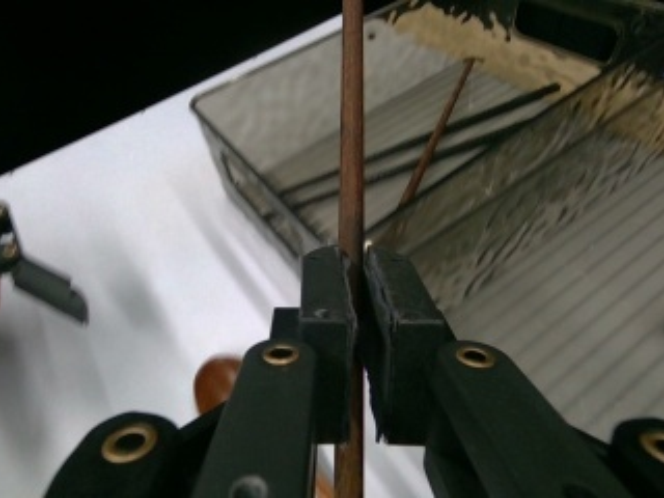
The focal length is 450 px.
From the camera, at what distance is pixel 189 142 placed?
378 mm

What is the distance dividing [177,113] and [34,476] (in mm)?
308

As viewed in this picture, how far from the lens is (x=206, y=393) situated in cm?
21.8

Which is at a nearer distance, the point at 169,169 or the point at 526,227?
the point at 526,227

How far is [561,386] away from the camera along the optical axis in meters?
0.217

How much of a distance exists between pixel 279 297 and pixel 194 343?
0.182 ft

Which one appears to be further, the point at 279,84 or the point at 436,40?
the point at 436,40

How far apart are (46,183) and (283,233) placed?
0.812 ft

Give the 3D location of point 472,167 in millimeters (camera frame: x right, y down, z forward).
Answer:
(64, -38, 211)

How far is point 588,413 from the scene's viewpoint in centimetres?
20.8

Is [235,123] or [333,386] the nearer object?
[333,386]

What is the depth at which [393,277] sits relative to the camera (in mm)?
85

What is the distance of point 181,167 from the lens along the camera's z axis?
0.358 metres

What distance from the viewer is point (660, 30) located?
282mm

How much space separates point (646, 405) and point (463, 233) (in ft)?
0.371

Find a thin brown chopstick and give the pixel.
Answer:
(349,135)

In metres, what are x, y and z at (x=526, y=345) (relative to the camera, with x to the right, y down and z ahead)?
(0.097, 0.049, 0.232)

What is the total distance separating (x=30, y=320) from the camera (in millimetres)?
279
